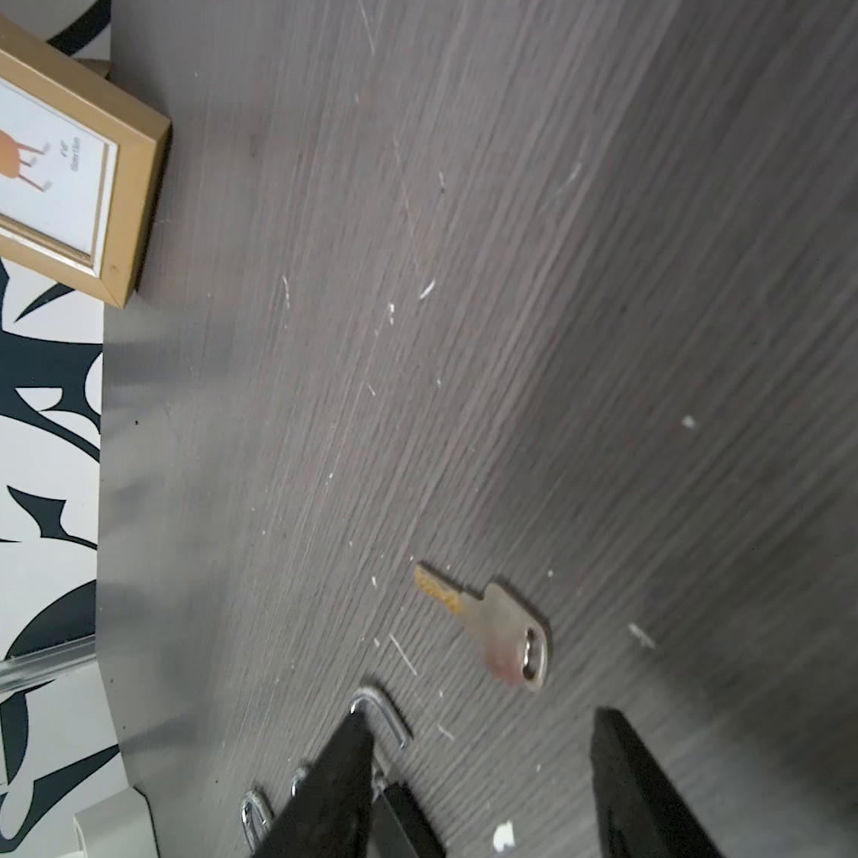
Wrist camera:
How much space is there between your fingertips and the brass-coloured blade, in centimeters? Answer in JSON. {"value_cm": 4.1}
